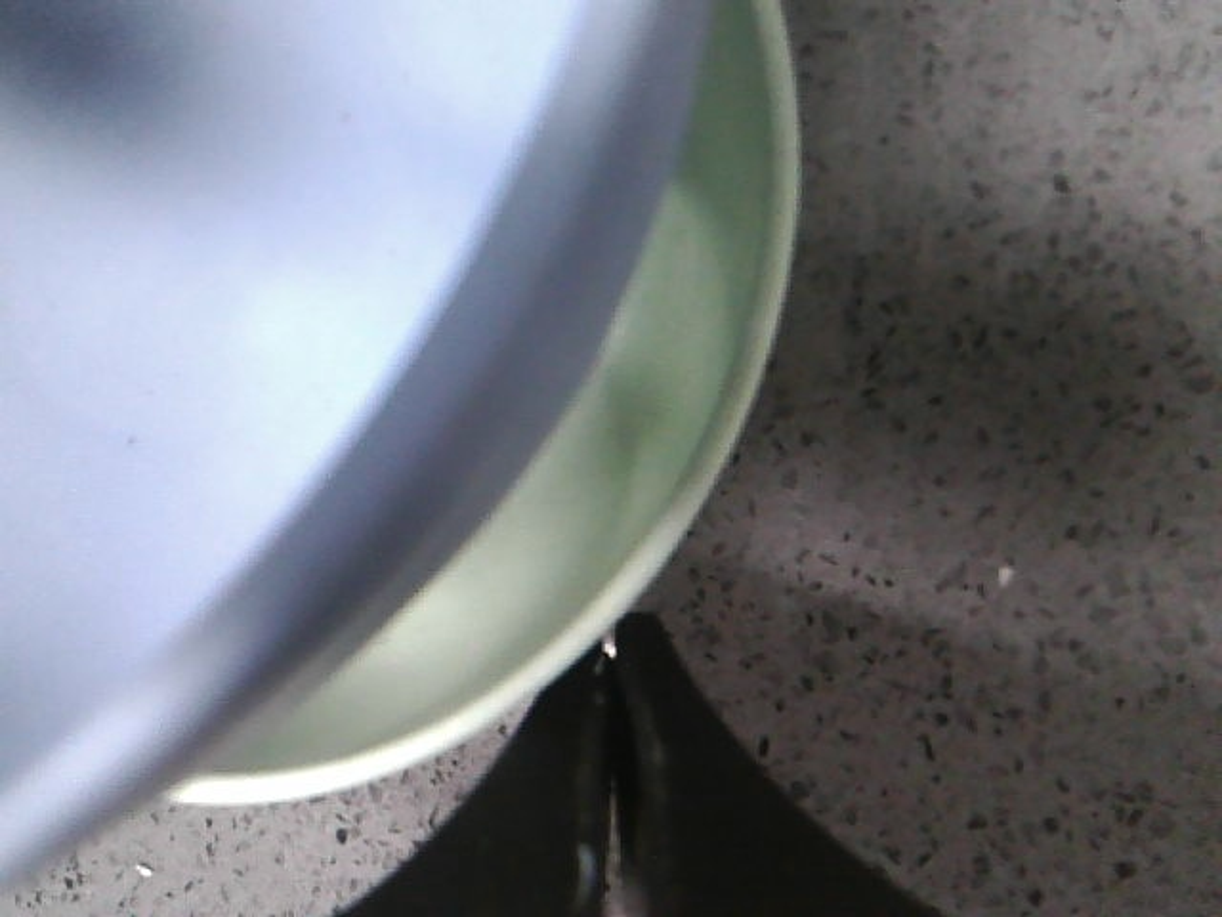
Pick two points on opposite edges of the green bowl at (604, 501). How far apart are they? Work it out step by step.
Physical size ≈ 8.2 cm
Opposite edges: (340, 788), (796, 131)
Size in the image = √((796 − 340)² + (788 − 131)²) = 800 px
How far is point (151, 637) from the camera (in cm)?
9.6
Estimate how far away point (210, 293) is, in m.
0.109
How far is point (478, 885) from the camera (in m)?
0.064
